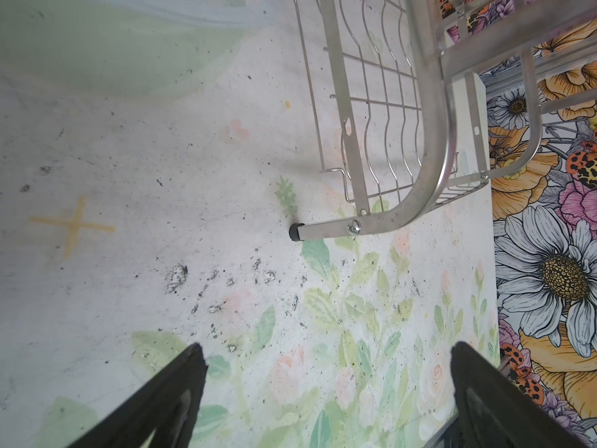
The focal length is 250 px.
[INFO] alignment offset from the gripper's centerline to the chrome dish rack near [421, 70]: 4.3 centimetres right / 9.2 centimetres up
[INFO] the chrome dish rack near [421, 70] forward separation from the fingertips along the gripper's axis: 7.2 centimetres
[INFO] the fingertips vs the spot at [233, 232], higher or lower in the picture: lower
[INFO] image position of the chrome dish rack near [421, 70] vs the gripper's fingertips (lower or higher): higher
